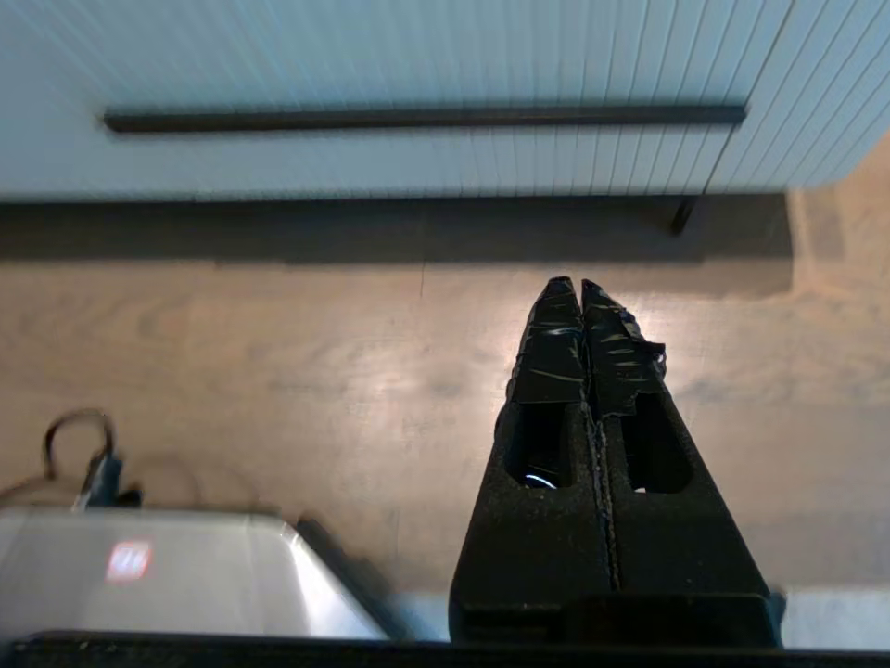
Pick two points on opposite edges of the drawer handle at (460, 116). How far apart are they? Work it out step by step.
Real span: about 59.0 cm
Opposite edges: (102, 122), (746, 113)
Span in the image = sqrt((746 - 102)^2 + (122 - 113)^2) = 644 px
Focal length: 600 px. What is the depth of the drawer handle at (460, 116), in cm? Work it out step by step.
Distance from the camera = focal length * real span / span in the image = 600 * 59.0 / 644 = 55.0 cm
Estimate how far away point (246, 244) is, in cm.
82.1
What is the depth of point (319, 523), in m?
0.709
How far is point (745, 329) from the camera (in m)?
0.747
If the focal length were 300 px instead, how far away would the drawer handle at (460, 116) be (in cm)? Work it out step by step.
Distance from the camera = focal length * real span / span in the image = 300 * 59.0 / 644 = 27.5 cm
